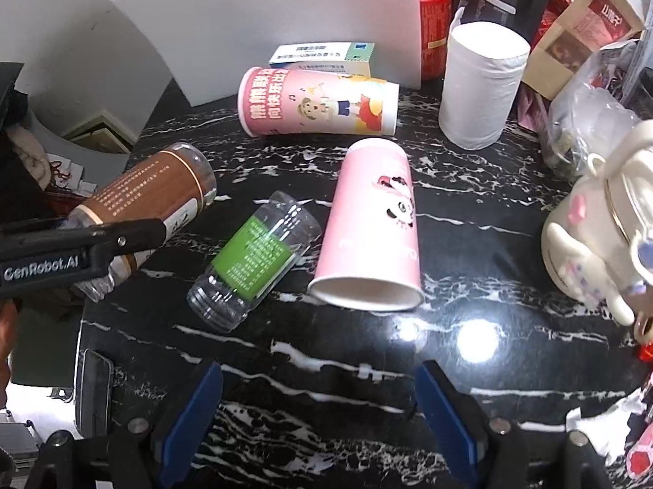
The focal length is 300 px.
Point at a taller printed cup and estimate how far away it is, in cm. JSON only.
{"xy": [276, 100], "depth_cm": 27.2}
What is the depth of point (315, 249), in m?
0.298
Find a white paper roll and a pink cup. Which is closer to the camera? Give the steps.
White paper roll: pixel (488, 56), depth: about 16.2 cm
Pink cup: pixel (367, 267), depth: about 19.3 cm
Depths: 16.2 < 19.3
Closer: white paper roll
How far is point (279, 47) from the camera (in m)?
0.293
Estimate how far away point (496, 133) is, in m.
0.258
